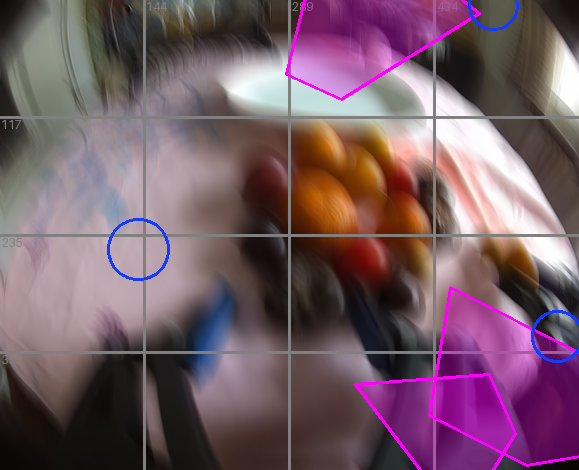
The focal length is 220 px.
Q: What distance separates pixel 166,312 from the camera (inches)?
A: Roughly 4.5 inches.
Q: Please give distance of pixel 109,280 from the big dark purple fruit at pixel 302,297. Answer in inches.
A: The distance is about 5.5 inches.
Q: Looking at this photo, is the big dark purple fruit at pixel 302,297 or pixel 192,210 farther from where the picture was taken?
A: Pixel 192,210 lies farther out.
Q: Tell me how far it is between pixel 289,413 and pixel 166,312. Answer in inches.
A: I get 3.6 inches.
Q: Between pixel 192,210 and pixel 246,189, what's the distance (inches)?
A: Close to 2.1 inches.
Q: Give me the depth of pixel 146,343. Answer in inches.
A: 2.7 inches or so.
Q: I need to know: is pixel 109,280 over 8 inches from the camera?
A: no
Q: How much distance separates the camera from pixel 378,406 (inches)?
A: The camera is 3.2 inches from pixel 378,406.
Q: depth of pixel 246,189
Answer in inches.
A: I'd estimate 5.4 inches.
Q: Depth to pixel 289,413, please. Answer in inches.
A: Approximately 3.2 inches.
